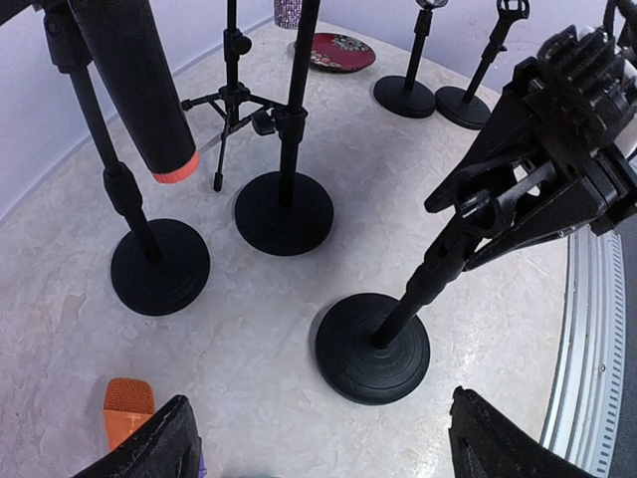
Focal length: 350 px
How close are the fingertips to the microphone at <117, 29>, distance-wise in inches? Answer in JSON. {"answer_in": 7}
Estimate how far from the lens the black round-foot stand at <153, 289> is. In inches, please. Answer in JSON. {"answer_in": 13}
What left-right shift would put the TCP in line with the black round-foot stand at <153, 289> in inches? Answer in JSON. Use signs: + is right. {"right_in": -6}
